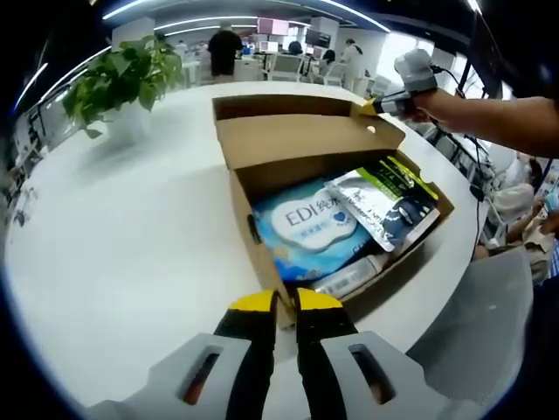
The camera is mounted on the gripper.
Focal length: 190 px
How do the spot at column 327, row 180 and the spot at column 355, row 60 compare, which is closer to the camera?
The spot at column 327, row 180.
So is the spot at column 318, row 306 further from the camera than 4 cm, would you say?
Yes.
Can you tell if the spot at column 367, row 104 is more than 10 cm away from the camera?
Yes.
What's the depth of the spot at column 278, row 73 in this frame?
210.1 cm.
